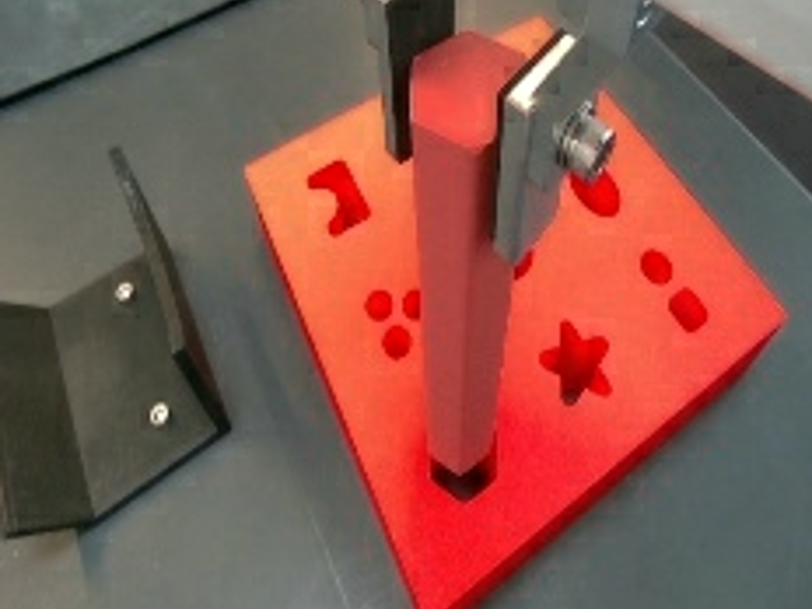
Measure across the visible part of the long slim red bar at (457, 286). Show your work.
Real span ≈ 14.4 cm
Opposite edges: (449, 470), (470, 33)
Span in the image = √((470 - 449)² + (470 - 33)²) = 438 px
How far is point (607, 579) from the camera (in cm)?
28.3
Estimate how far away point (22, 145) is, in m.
0.409
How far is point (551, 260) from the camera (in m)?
0.307
